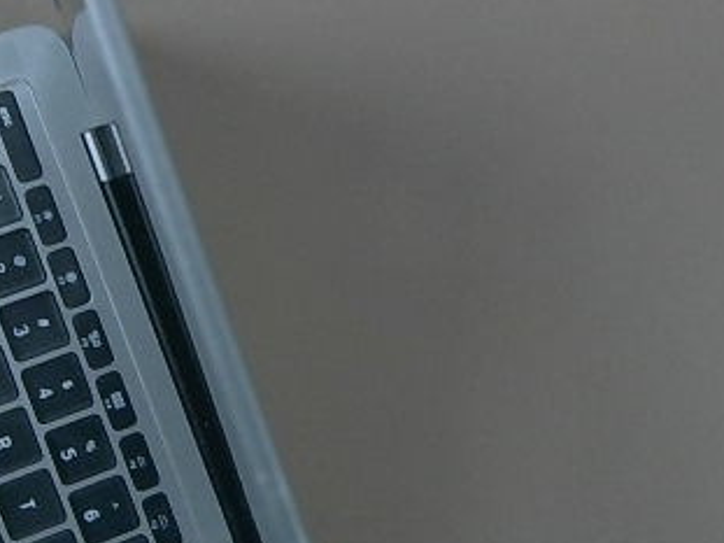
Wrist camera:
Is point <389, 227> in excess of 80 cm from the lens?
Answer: Nope
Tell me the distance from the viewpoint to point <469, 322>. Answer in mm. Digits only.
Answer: 348
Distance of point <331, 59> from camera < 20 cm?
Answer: Nope
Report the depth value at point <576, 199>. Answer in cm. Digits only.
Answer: 34.9
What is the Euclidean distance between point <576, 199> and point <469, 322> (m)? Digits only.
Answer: 0.053
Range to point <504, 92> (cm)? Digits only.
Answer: 34.4
